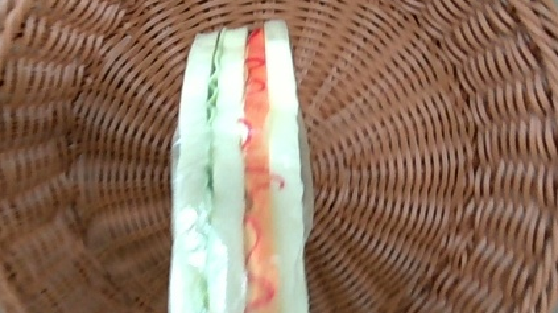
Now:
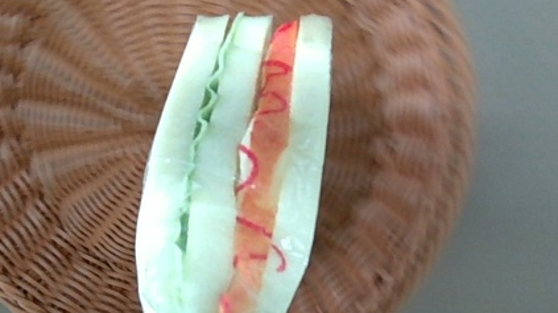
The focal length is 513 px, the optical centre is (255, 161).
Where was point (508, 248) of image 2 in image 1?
out of view
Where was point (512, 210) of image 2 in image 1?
out of view
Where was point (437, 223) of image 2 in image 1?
out of view
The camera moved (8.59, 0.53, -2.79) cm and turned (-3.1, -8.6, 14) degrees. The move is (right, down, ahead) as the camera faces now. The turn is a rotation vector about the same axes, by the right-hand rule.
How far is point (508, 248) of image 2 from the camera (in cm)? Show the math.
In image 1: out of view, so can't triangulate
Depth ≈ 31.5 cm
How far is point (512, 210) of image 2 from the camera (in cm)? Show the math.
In image 1: out of view, so can't triangulate
Depth ≈ 30.9 cm
